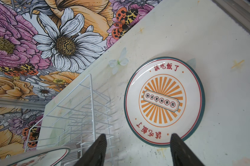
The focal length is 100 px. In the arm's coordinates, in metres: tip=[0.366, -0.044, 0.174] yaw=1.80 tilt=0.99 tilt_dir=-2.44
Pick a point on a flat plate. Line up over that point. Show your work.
Flat plate: pixel (163, 100)
Where the gripper would land: (179, 130)
Error right in the image: about -0.025 m
Error up in the image: about 0.062 m
Image right, in the arm's axes = (cos(yaw), sin(yaw)) = (cos(1.80), sin(1.80)) = (-0.227, 0.974)
Image up, in the arm's axes = (-sin(yaw), cos(yaw)) = (-0.974, -0.227)
Move = error right * image right + error up * image up = -0.025 * (-0.227, 0.974) + 0.062 * (-0.974, -0.227) = (-0.055, -0.038) m
Goal = tip + move = (0.366, -0.044) + (-0.055, -0.038) = (0.311, -0.082) m
Length of the move = sqrt((-0.055)^2 + (-0.038)^2) = 0.067 m
Lined up to begin with (within 0.02 m)? 0.067 >= 0.02, so no
